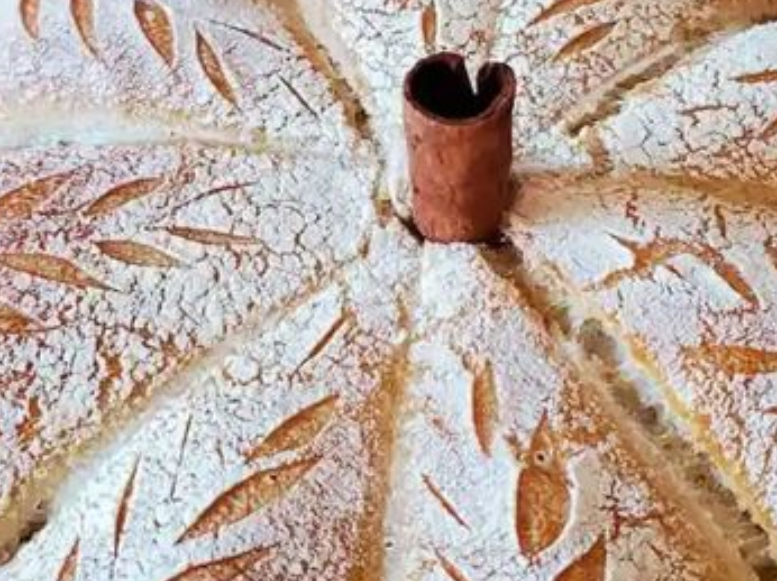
| depth reading for the pumpkin-shaped bread loaf at pixel (456,499) | 41.6 centimeters |
| the pumpkin stem at pixel (459,146) depth value | 41.4 centimeters |
| Euclidean distance the pumpkin-shaped bread loaf at pixel (456,499) to the spot at pixel (241,508) | 3.1 centimeters |
| depth to the spot at pixel (66,360) | 43.1 centimeters |
| the spot at pixel (169,308) camera range | 43.4 centimeters |
